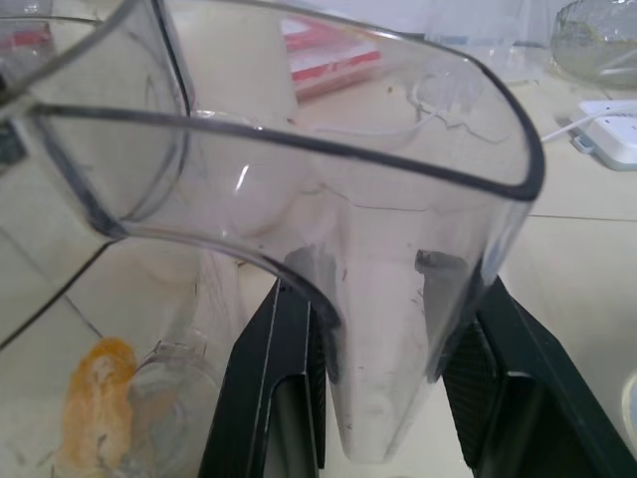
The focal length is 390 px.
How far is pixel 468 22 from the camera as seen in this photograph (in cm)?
41.2

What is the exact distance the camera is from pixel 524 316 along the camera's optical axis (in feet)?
0.23

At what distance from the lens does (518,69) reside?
0.50 metres

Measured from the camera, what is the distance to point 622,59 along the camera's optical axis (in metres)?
0.46

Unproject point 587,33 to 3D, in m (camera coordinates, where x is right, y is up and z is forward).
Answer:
(0.329, 0.249, 0.474)

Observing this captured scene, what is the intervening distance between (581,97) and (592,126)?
0.343 feet

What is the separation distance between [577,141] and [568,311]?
20.8 cm

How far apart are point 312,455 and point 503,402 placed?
0.107ft

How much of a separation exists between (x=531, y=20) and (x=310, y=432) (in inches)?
22.13

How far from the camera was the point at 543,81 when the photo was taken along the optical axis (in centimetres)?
48.7

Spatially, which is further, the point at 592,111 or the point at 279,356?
the point at 592,111

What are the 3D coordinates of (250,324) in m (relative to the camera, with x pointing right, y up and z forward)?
(-0.012, -0.015, 0.069)

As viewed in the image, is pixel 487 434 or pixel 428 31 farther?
pixel 428 31

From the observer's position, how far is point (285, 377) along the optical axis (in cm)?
6.0

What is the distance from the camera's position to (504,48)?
1.481ft

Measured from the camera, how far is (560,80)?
482 millimetres

